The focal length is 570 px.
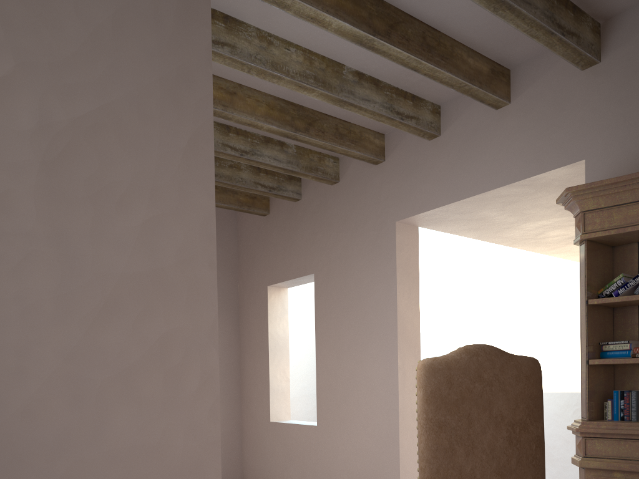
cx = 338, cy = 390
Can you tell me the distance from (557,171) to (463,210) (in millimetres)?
793

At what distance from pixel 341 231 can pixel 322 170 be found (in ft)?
1.58

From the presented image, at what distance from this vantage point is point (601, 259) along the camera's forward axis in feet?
9.03

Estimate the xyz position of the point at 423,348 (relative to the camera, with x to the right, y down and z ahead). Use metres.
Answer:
(1.18, -0.59, 7.86)

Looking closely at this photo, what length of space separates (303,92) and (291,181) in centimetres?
180

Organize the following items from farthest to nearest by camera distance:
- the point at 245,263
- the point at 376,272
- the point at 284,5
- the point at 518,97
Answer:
1. the point at 245,263
2. the point at 376,272
3. the point at 518,97
4. the point at 284,5

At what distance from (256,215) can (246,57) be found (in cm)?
279

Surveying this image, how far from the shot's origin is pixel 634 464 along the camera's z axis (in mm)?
2526

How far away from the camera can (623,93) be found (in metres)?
2.81

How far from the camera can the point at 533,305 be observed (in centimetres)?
650

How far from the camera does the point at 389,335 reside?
13.7ft

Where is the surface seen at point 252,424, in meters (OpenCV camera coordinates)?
(-0.88, 0.35, 5.78)

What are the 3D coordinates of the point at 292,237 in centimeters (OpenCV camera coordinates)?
(-42, -138, 512)

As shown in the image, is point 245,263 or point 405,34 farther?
point 245,263

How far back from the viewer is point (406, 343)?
4155 millimetres

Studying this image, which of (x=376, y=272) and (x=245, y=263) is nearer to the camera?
(x=376, y=272)

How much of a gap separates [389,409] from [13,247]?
3628 millimetres

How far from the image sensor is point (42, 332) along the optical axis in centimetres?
67

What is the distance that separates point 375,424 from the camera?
14.1 ft

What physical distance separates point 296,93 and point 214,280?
126 inches

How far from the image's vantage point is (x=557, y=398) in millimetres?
6302

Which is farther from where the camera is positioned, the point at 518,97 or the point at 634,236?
the point at 518,97

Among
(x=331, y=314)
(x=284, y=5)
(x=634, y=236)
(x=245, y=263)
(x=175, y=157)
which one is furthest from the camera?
(x=245, y=263)
